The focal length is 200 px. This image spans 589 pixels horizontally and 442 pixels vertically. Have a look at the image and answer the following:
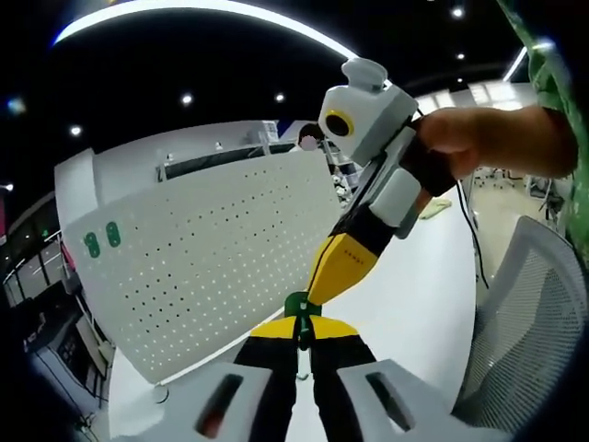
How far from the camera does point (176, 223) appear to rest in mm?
311

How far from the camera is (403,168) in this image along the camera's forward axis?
0.105 m

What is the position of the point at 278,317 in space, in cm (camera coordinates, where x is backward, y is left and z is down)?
(-43.3, 5.1, 22.3)

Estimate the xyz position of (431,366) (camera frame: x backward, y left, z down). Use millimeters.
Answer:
(-168, -181, 194)

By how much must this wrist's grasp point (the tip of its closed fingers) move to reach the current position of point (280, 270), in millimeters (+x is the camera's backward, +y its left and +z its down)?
(-335, 44, 58)

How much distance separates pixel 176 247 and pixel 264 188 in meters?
0.238

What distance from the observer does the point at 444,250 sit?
42.4cm

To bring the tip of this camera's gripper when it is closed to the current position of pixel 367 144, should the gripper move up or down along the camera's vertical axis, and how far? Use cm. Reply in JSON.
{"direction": "up", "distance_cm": 11.7}

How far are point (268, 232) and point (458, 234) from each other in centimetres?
57.4

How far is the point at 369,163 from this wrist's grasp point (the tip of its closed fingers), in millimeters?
131

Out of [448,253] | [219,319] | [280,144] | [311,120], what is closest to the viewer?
[219,319]

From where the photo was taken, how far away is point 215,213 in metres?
0.365

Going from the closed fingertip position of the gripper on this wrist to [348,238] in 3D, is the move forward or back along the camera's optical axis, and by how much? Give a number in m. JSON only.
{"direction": "back", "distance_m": 0.018}

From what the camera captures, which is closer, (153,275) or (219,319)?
(153,275)

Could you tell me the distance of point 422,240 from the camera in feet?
1.760

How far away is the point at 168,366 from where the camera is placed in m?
0.251

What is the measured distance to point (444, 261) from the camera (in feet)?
1.256

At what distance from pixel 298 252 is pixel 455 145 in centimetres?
42.9

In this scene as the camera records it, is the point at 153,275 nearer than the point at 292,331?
No

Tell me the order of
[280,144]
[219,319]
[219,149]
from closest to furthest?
[219,319], [219,149], [280,144]

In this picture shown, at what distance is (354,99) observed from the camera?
0.396 feet

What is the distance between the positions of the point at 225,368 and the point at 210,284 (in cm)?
34.0

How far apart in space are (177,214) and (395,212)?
1.162 feet

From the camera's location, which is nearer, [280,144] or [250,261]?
[250,261]

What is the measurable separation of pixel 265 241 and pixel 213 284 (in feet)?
0.496

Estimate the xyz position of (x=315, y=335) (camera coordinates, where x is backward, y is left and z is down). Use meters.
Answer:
(-0.081, -0.007, 0.052)

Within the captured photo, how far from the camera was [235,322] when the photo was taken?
0.369 meters
